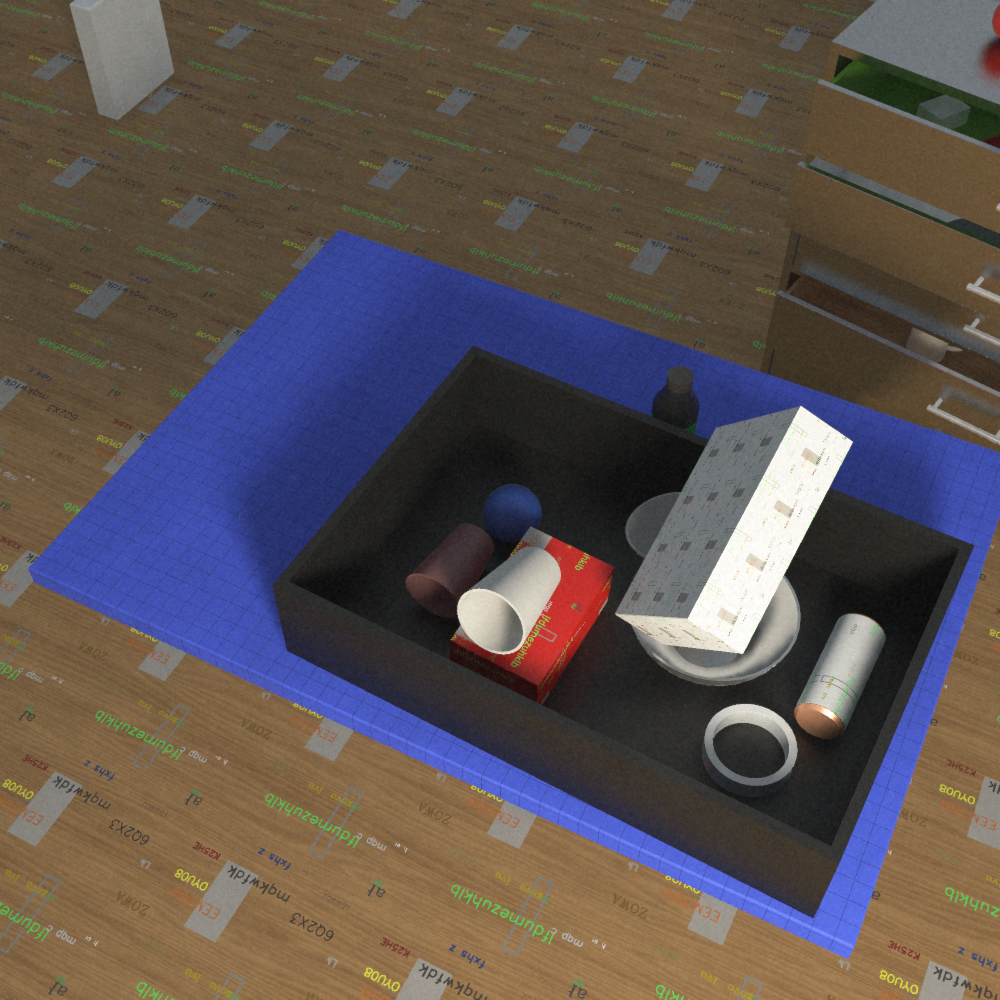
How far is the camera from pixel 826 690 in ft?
4.333

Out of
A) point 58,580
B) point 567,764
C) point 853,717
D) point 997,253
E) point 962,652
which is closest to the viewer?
point 567,764

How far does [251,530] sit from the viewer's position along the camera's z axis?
4.990 feet

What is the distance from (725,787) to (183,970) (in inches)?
40.20

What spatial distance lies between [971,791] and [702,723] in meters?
0.979

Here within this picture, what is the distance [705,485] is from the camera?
129.7cm

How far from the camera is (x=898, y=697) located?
124.1 centimetres

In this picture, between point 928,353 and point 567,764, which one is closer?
point 567,764

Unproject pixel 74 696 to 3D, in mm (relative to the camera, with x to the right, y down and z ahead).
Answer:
(-724, 334, 2236)

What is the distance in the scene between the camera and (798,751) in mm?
1336

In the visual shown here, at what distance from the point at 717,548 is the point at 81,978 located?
1.285 m

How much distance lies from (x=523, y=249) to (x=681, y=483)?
1.590 metres

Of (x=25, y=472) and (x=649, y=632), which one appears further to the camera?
(x=25, y=472)

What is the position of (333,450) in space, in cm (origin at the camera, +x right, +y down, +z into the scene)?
(-20.3, -6.0, 160.1)

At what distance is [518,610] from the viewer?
126.5 centimetres

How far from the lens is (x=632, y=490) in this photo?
1.557 m

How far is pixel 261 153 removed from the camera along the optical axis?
3220mm
